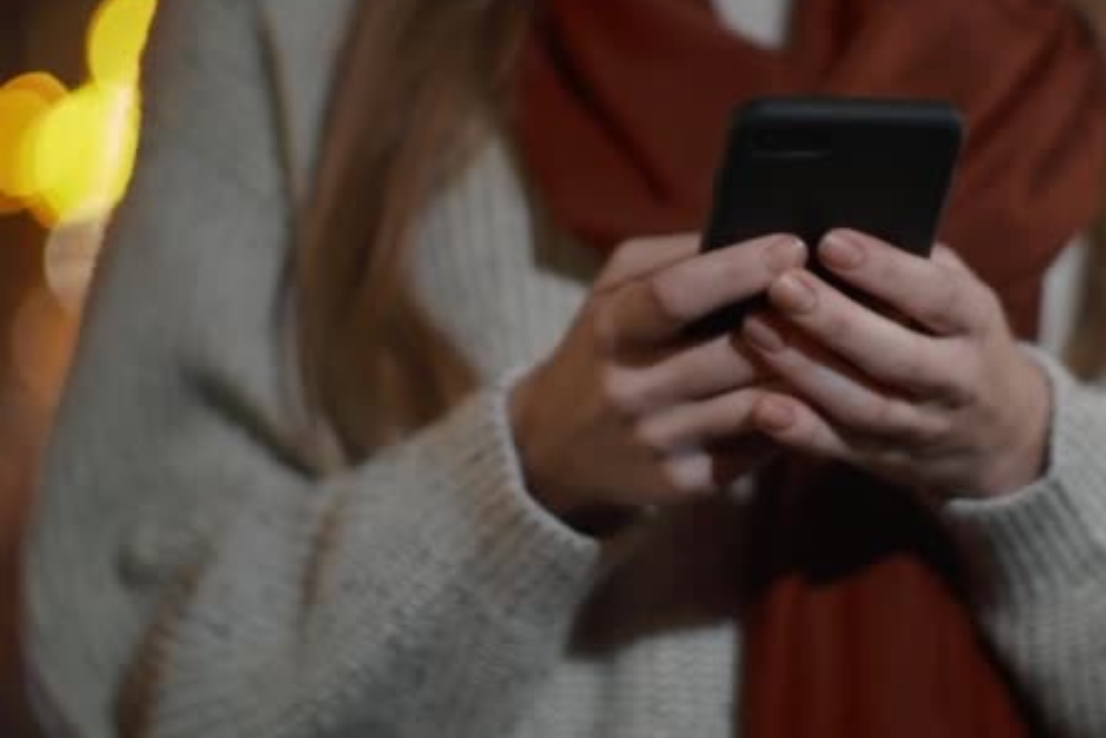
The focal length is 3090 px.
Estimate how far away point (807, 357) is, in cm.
89.0
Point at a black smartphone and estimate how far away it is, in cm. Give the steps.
Pixel: (832, 174)
Opposite edges: (711, 206), (961, 139)
Span in the image = sqrt((961 - 711)^2 + (206 - 139)^2) = 259 px
Physical span ≈ 7.3 cm
Depth = focal length * physical span / span in the image = 3090 * 7.3 / 259 = 87.1 cm
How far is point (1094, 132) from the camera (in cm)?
104.8
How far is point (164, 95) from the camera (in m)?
1.056
